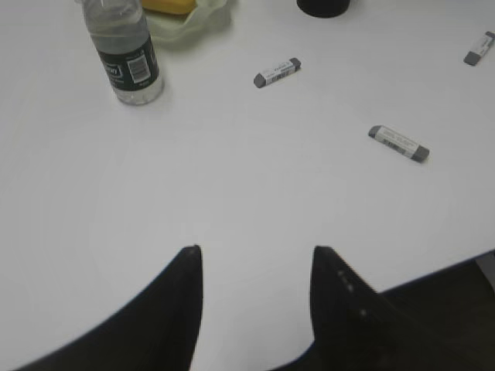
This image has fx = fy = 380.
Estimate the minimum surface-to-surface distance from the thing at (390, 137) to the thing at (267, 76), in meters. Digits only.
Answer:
0.125
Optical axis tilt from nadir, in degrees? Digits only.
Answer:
31
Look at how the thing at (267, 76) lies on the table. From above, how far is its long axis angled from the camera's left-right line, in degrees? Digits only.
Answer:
33
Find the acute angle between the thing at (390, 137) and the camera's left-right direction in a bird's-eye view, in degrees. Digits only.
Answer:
39
